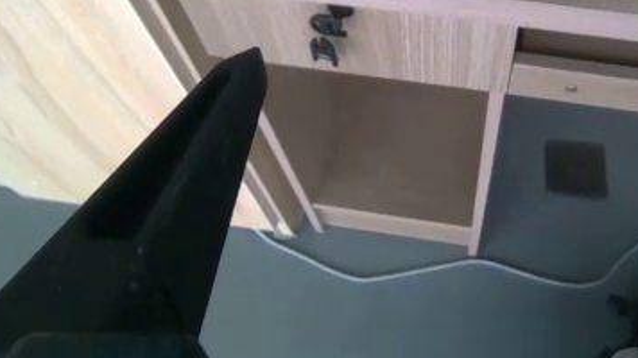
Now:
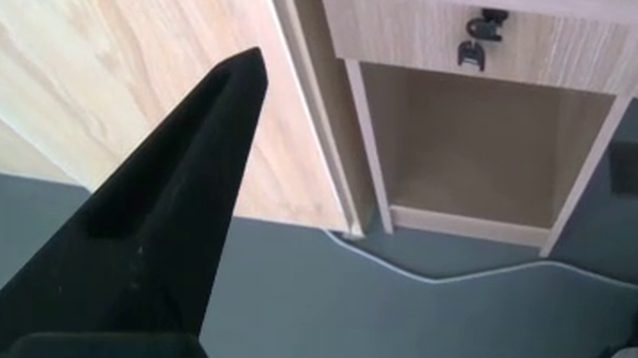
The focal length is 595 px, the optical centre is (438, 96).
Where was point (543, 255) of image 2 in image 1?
[471, 253]
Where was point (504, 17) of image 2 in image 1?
[349, 13]
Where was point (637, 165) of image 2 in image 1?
[570, 163]
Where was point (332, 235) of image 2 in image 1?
[263, 234]
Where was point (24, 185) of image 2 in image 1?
out of view
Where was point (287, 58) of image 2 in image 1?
[159, 55]
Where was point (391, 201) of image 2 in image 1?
[313, 200]
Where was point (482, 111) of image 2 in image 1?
[411, 110]
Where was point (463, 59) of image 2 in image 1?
[317, 56]
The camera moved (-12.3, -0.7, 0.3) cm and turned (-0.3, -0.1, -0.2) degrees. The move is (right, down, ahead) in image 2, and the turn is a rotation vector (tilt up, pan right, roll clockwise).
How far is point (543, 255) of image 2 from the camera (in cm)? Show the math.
Match in image 1: (471, 253)
Lens distortion: small
Corrected for the turn = (471, 253) rotated by (0.3, 0.1, 0.2) degrees = (471, 250)
Disparity in x = 471 - 543 = -72 px
Pixels from centre = 471 - 438 = 33 px
Depth = (focal length * move right - pixels from centre * move ahead) / disparity = (595 * (-12.3) - 33 * 0.3) / (-72) = (-7318.5 - 9.9) / (-72) = -7328.4 / (-72) = 101.8 cm
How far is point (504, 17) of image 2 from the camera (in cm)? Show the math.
Match in image 1: (349, 13)
Lens distortion: small
Corrected for the turn = (349, 13) rotated by (0.3, 0.1, 0.2) degrees = (350, 10)
Disparity in x = 350 - 504 = -154 px
Pixels from centre = 350 - 438 = -88 px
Depth = (focal length * move right - pixels from centre * move ahead) / disparity = (595 * (-12.3) - (-88) * 0.3) / (-154) = (-7318.5 - (-26.4)) / (-154) = -7292.1 / (-154) = 47.4 cm
